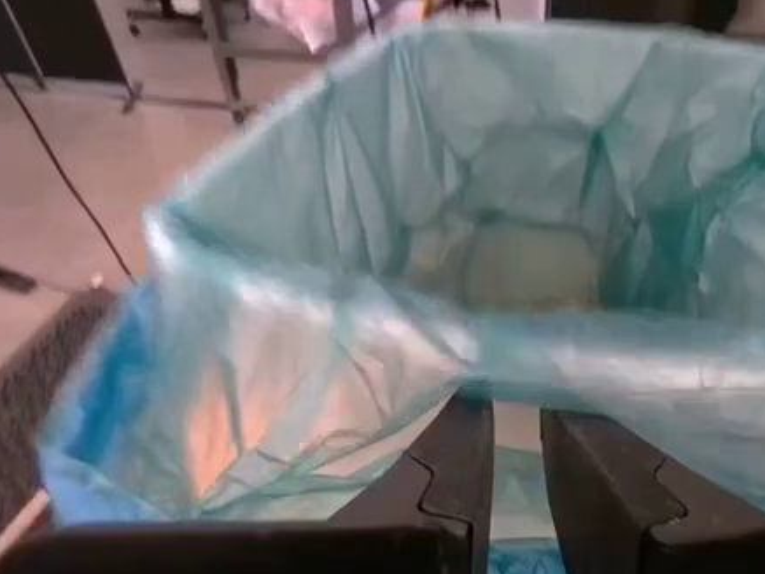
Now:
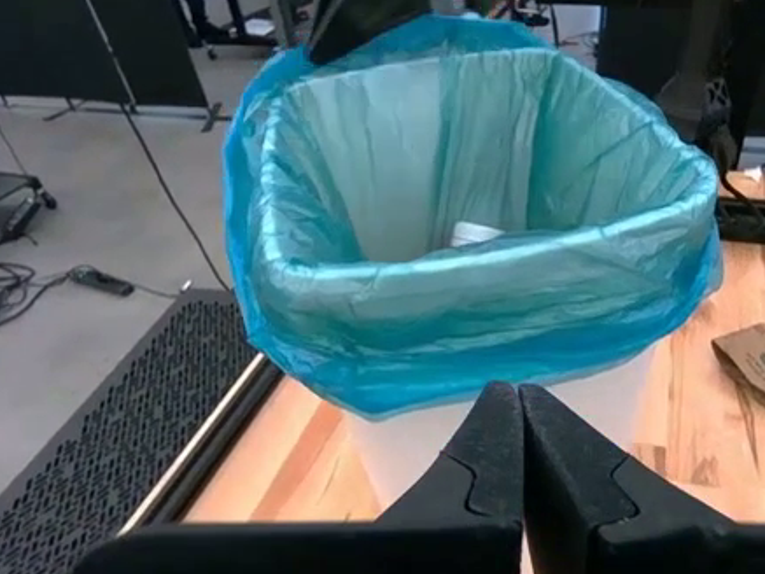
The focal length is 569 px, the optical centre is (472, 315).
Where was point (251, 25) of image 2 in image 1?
[178, 2]
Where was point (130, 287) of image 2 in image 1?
[31, 283]
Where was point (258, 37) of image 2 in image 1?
[187, 15]
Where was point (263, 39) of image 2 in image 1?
[191, 16]
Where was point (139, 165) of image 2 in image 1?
[47, 147]
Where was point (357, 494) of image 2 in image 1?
hidden
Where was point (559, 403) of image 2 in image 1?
on the gripper
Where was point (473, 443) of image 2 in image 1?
on the gripper
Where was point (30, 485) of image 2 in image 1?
out of view
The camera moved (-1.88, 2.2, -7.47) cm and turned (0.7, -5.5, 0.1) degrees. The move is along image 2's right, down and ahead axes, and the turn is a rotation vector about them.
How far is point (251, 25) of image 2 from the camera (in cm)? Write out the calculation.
Match in image 1: (178, 2)
Lens distortion: small
Without the rotation = (178, 2) rotated by (-0.7, 5.5, -0.1) degrees = (245, 25)
Disparity in x = 245 - 251 = -6 px, too small to triangulate
Depth ~ 360.1 cm
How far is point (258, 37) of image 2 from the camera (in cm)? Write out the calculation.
Match in image 1: (187, 15)
Lens distortion: small
Without the rotation = (187, 15) rotated by (-0.7, 5.5, -0.1) degrees = (253, 36)
Disparity in x = 253 - 258 = -5 px, too small to triangulate
Depth ~ 354.8 cm
